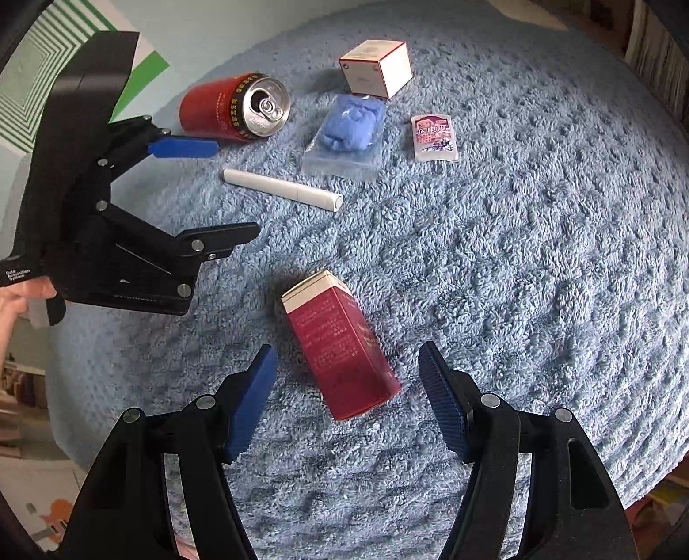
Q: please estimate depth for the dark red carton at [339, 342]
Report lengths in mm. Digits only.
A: 112
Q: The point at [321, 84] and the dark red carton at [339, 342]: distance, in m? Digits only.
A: 0.236
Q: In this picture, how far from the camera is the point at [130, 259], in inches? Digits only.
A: 3.4
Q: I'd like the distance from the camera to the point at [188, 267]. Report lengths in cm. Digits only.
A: 10.3
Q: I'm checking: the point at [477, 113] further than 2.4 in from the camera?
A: Yes
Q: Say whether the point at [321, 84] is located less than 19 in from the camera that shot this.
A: Yes
